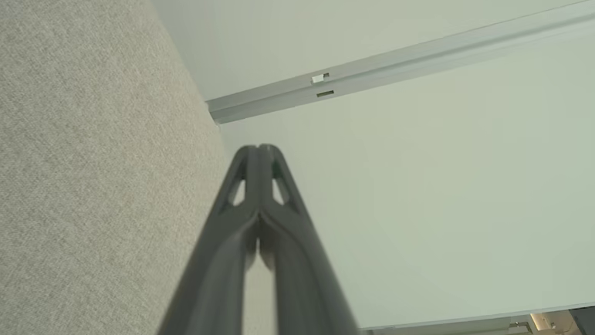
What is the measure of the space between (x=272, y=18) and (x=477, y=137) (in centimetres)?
52.4

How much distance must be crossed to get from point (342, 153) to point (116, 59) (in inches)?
26.38

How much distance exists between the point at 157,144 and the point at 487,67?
2.264 ft

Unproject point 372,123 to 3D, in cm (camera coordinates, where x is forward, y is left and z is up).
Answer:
(83.5, -16.1, 9.6)

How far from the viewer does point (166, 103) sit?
32.8 centimetres

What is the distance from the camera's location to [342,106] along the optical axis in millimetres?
804

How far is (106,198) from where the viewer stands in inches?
8.89

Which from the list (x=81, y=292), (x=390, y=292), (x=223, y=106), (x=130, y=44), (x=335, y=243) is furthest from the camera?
(x=390, y=292)

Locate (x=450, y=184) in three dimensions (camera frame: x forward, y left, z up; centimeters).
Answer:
(96.5, -36.5, -3.7)

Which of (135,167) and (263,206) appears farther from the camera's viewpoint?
(135,167)

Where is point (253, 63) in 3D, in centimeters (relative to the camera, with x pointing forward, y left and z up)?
(71.8, 8.4, 20.4)

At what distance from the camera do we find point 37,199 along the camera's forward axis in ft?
0.572

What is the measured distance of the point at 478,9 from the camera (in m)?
0.673

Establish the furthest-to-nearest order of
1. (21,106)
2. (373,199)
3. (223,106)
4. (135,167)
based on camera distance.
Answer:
1. (373,199)
2. (223,106)
3. (135,167)
4. (21,106)

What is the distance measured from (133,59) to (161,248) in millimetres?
153

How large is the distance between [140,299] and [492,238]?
3.534ft

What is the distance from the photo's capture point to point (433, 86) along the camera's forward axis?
2.568 feet

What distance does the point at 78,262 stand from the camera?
195 millimetres

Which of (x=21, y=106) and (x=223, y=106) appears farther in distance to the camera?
(x=223, y=106)

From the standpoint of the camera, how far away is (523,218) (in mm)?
1061

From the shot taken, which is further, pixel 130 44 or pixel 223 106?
pixel 223 106

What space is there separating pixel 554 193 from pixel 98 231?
108.4cm

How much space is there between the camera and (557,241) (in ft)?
3.693
